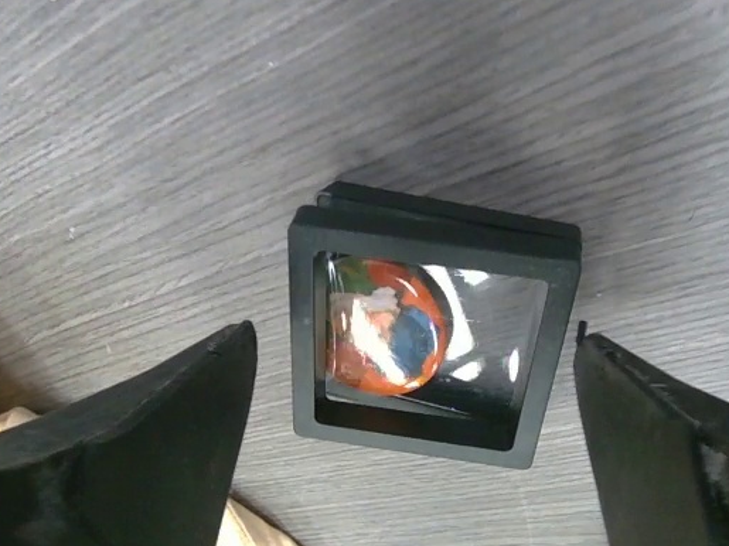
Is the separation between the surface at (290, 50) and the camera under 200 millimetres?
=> Yes
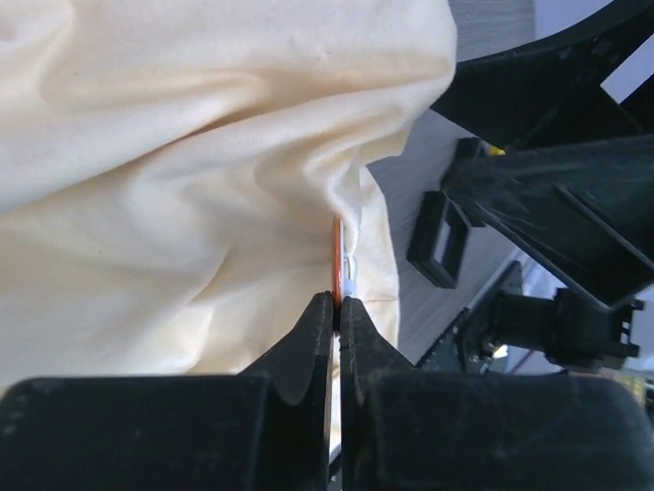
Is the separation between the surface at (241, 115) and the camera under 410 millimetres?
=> Yes
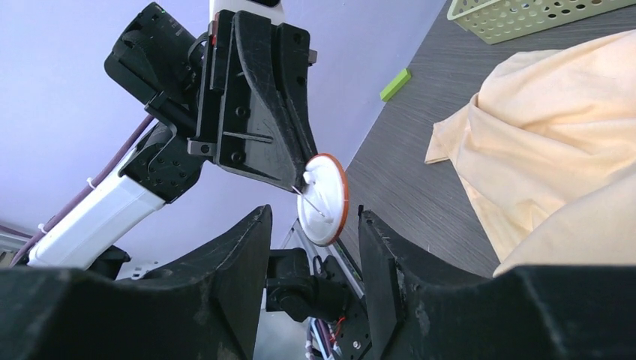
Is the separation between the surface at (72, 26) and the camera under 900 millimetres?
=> Yes
